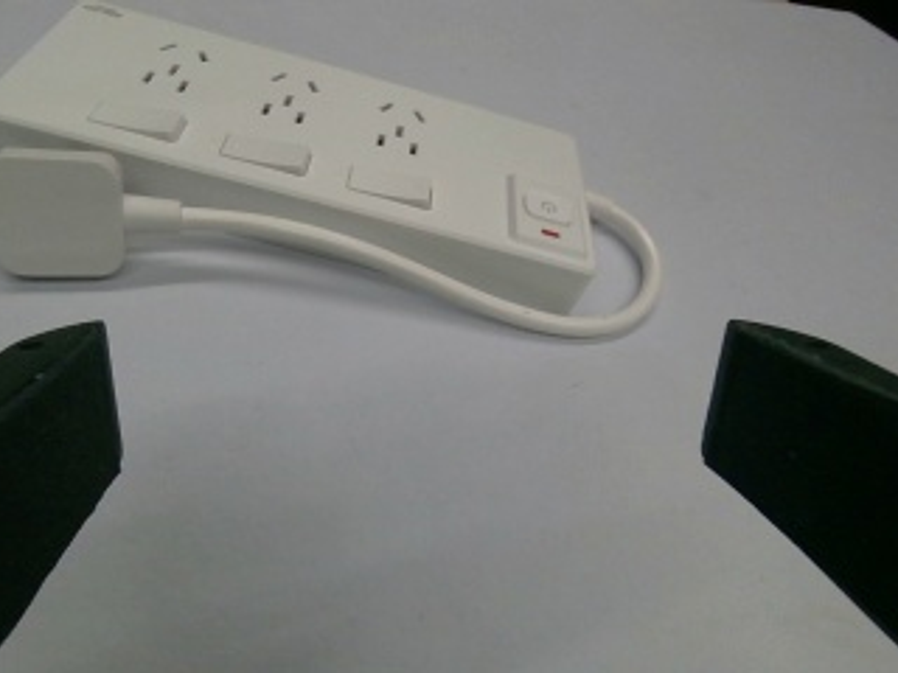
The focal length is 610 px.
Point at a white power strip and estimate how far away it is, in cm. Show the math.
Position in the image: (245, 130)
Endpoints: (12, 68), (591, 236)
Apparent size = sqrt((591 - 12)^2 + (236 - 68)^2) = 603 px
Actual size: about 21.2 cm
Distance = focal length * actual size / apparent size = 610 * 21.2 / 603 = 21.4 cm
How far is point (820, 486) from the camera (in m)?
0.076
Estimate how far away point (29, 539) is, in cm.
7.1
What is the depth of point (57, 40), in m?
0.223
